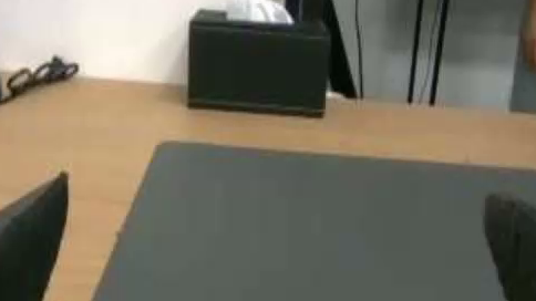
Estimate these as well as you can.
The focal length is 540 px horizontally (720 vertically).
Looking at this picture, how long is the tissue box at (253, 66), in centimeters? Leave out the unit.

19.4

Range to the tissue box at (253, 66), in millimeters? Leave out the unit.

752

